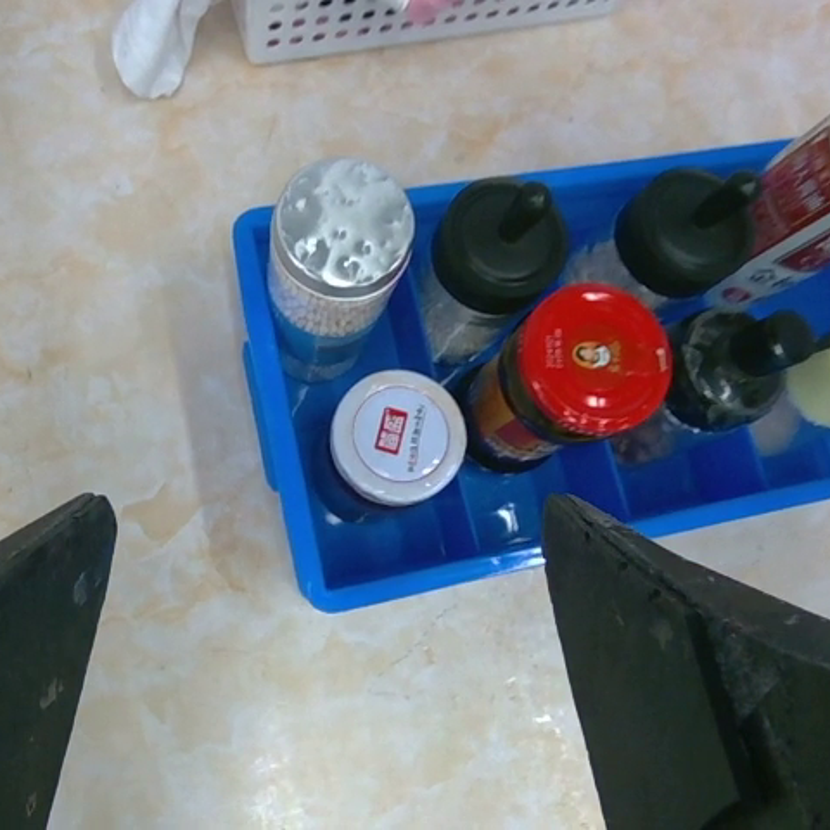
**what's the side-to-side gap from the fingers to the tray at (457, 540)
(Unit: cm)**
7.1 cm to the right, approximately.

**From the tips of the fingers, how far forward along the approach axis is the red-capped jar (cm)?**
Looks like 12.6 cm.

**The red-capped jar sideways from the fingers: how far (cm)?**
10.1 cm to the right, more or less.

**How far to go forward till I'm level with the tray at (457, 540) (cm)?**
Roughly 12.9 cm.

